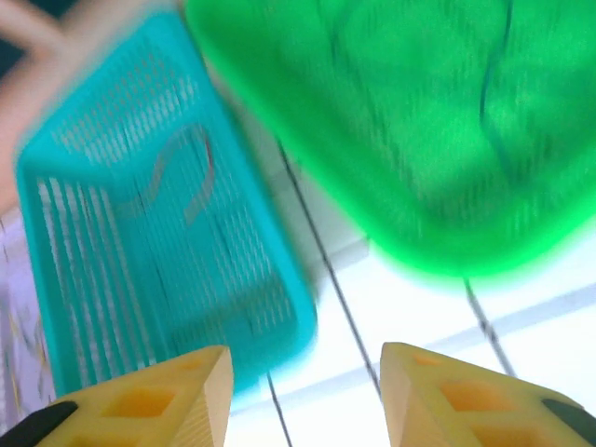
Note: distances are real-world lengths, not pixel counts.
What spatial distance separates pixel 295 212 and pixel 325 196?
3.4 centimetres

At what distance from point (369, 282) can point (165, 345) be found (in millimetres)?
242

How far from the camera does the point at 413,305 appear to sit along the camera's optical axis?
30.5 centimetres

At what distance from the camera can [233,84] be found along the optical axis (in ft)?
0.971

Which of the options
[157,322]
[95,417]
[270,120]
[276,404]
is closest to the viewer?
[95,417]

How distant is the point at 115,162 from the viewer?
0.471m

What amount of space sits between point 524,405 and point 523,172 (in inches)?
10.40

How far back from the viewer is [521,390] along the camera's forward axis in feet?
0.215

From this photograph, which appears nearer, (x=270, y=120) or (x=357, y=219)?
(x=357, y=219)

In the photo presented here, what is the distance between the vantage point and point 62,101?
38.4 centimetres

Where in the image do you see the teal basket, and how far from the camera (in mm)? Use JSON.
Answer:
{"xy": [112, 279], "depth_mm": 414}

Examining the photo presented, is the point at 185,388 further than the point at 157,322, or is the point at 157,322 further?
the point at 157,322

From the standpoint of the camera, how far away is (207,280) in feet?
1.306

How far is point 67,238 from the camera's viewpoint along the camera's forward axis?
0.403 m

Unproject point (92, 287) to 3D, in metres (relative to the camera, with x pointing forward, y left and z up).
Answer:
(0.394, 0.221, -0.065)

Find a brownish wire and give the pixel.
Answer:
(209, 172)

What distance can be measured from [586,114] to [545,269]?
0.117 metres

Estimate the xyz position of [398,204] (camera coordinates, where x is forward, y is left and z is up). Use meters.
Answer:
(0.277, -0.076, 0.017)

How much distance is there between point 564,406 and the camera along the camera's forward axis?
0.199 feet
